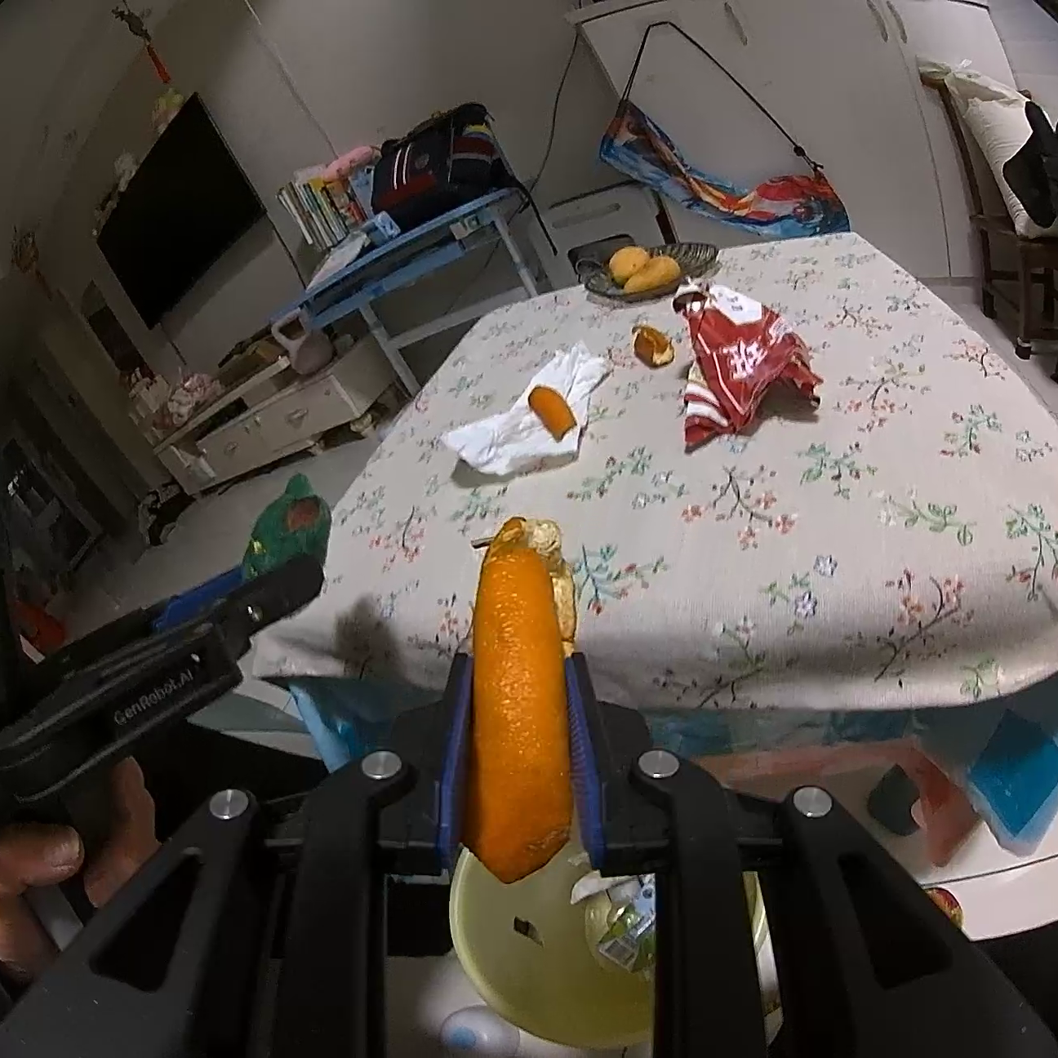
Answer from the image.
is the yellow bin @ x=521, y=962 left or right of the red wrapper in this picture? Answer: left
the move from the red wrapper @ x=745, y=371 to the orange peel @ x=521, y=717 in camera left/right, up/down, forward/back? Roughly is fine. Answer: left by 14 cm / down by 14 cm / back by 17 cm
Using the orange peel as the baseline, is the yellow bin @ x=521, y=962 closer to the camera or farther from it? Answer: farther
